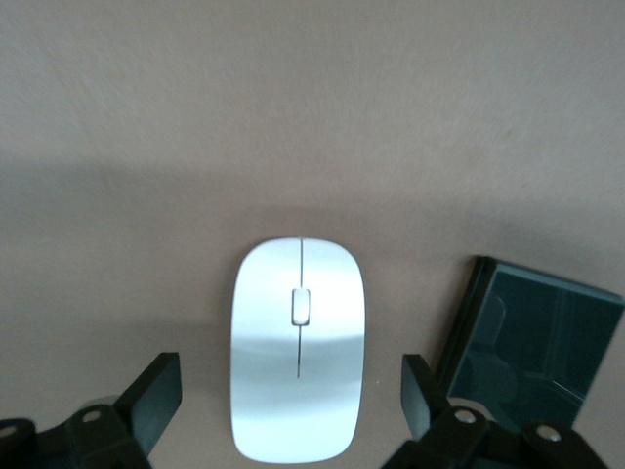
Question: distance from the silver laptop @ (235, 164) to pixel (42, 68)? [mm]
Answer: No silver laptop visible

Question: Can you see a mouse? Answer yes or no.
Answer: Yes

